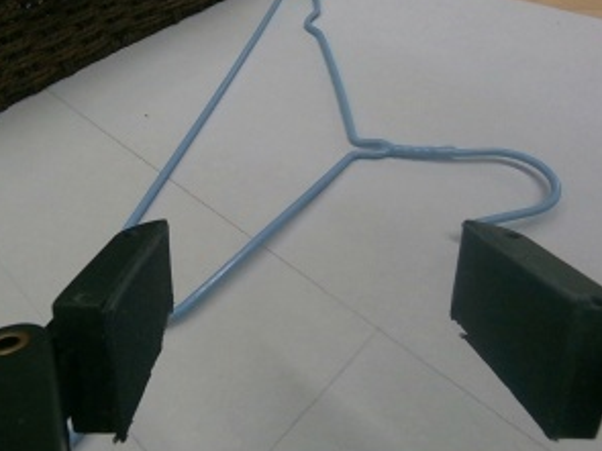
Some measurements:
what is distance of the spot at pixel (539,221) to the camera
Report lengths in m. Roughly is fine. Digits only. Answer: 0.21
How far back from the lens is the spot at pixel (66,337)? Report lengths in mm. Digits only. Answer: 67
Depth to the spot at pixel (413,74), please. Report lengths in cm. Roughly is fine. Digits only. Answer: 30
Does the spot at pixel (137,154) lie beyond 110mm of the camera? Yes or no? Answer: yes
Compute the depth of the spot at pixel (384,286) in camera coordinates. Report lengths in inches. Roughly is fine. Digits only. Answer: 8
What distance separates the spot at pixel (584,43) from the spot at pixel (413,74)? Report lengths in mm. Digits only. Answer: 118
